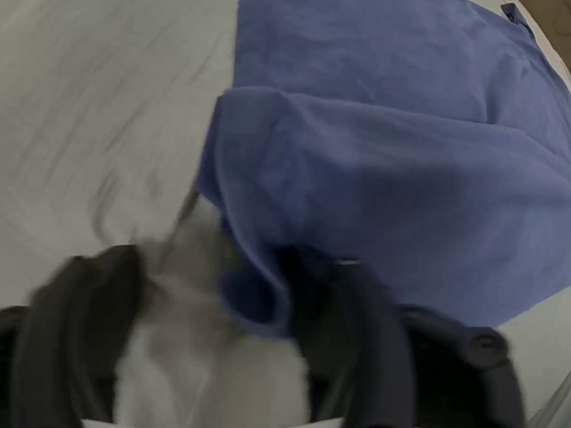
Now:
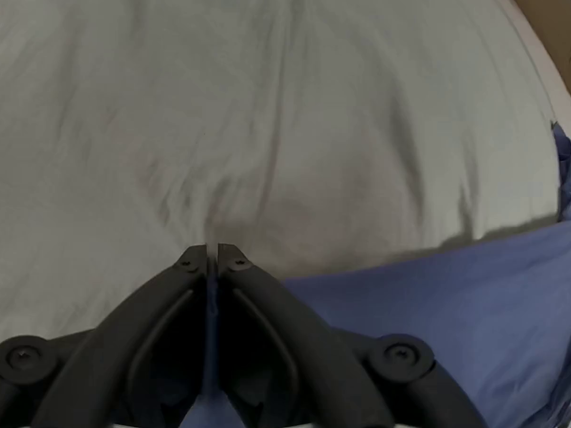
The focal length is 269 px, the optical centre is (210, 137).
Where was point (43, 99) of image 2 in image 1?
out of view
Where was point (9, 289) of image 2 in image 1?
out of view
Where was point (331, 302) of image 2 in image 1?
[344, 5]
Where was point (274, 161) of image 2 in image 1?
out of view
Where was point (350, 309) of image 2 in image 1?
[357, 11]
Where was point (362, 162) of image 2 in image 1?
out of view
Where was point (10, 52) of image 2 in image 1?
out of view
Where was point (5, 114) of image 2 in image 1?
out of view
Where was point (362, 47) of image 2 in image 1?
out of view
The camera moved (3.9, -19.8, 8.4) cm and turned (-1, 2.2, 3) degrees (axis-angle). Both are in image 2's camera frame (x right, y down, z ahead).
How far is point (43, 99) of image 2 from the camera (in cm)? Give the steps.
Same point in image 1: out of view, so can't triangulate
Depth by eye ≈ 15.4 cm
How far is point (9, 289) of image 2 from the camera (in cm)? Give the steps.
Same point in image 1: out of view, so can't triangulate
Depth by eye ≈ 10.2 cm
